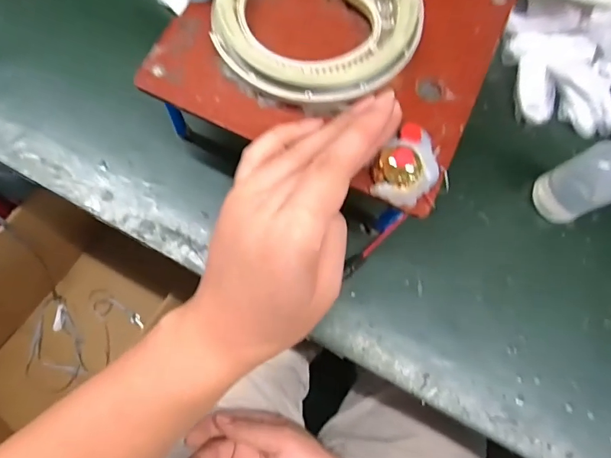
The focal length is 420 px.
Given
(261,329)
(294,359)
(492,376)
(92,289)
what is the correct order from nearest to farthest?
(261,329) → (492,376) → (294,359) → (92,289)

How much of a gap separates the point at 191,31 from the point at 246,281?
6.74 inches

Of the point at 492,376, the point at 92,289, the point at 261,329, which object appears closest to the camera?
the point at 261,329

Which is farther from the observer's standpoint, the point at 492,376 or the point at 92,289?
the point at 92,289

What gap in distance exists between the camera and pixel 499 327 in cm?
32.7

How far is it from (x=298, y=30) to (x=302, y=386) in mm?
416

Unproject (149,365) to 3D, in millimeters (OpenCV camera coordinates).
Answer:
(-93, 80, 246)

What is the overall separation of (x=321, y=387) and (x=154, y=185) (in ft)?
1.191

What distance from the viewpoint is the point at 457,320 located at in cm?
32.5

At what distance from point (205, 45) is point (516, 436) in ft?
1.092

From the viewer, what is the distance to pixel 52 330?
0.974 metres

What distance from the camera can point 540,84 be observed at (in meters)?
0.370

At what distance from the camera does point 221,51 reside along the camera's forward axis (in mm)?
249

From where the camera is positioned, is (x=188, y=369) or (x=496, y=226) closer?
(x=188, y=369)

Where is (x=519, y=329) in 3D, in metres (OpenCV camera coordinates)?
(0.152, 0.071, 0.327)

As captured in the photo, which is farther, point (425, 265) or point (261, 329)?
point (425, 265)

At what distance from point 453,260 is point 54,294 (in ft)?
3.188

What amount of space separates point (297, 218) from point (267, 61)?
0.102m

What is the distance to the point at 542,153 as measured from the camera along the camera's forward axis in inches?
14.23

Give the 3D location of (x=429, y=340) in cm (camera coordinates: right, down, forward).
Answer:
(8.7, 7.9, 32.0)

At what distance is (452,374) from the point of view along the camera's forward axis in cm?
31.7

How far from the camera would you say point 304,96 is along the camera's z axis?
9.71 inches

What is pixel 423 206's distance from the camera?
9.87 inches
